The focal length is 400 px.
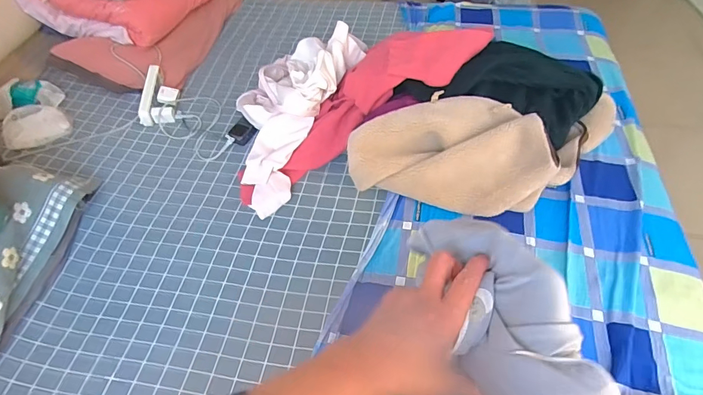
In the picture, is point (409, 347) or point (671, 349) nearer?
point (409, 347)

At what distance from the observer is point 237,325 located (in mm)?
865

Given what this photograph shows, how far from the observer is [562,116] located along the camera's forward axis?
1018mm

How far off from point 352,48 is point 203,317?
2.719 ft

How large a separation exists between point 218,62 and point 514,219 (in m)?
1.147

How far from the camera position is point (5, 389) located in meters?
0.798

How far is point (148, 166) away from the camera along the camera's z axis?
1149 millimetres

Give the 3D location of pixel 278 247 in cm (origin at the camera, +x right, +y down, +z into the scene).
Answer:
(-17.5, 12.1, 97.6)

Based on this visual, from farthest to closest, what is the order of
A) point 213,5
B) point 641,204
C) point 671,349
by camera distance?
1. point 213,5
2. point 641,204
3. point 671,349

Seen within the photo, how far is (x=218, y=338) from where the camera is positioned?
2.769 ft

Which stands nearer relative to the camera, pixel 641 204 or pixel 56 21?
pixel 641 204

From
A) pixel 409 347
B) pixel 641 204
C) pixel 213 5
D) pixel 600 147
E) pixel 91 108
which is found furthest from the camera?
pixel 213 5

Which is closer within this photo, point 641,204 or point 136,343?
point 136,343

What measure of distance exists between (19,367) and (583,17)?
6.335 feet

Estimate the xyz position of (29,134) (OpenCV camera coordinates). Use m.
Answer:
(-0.976, -0.191, 1.222)

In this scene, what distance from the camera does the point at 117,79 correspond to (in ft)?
4.419

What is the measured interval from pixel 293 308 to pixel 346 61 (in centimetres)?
71.5

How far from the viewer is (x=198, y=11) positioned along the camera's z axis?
1563mm

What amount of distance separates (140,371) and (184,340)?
95mm

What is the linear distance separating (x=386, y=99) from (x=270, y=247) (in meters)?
0.501

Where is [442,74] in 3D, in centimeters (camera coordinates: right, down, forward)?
(23.0, -31.2, 102.1)

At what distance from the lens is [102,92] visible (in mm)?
1389

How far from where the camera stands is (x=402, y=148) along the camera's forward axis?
3.189ft
